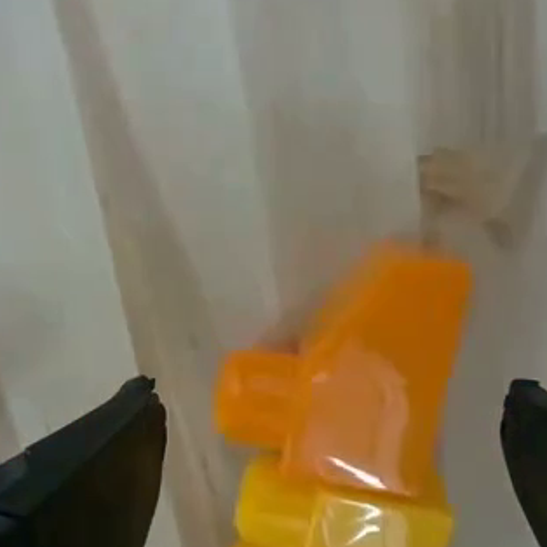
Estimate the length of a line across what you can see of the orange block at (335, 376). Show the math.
Physical span ≈ 5.9 cm
Edges: (314, 480), (358, 268)
Span in pixels = √((358 - 314)² + (480 - 268)²) = 217 px
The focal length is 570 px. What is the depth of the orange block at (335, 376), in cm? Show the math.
Distance = focal length × physical span / span in pixels = 570 × 5.9 / 217 = 15.5 cm
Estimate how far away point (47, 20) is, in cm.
14.6
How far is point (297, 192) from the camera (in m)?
0.158
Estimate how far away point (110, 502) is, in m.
0.078
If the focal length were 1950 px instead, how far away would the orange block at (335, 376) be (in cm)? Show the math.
Distance = focal length × physical span / span in pixels = 1950 × 5.9 / 217 = 53.0 cm
